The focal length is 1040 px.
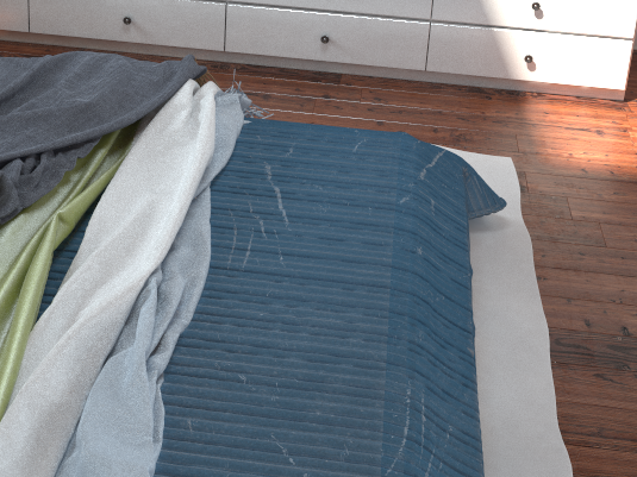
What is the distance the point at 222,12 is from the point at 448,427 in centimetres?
225

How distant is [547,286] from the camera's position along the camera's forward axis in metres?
2.91

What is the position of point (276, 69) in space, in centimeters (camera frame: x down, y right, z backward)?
(-64, -16, -400)

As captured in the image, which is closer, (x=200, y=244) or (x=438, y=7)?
(x=200, y=244)

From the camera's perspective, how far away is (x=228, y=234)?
2.46 m

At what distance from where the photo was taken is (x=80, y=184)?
97.3 inches

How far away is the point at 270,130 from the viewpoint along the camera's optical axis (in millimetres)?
2908

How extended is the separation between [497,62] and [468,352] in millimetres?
1848

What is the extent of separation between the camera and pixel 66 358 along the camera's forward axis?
1957 millimetres

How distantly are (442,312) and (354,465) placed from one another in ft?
1.81

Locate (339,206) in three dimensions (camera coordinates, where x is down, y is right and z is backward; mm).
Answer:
(-79, 52, -2592)

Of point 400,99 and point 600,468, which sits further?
point 400,99

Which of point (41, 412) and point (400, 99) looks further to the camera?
point (400, 99)

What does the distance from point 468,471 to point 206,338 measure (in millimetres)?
548

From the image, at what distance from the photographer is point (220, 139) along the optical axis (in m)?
2.76

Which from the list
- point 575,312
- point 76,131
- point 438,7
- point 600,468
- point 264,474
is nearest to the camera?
point 264,474

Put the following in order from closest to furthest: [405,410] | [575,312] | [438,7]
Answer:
[405,410], [575,312], [438,7]

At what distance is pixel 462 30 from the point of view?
3.83 metres

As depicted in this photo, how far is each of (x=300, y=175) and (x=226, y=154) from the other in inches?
7.9

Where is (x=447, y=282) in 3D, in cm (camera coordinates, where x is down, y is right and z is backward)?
(9, 29, -246)

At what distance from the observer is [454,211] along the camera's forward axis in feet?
9.05

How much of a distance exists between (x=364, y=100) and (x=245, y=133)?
1023 mm

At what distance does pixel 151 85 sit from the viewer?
111 inches
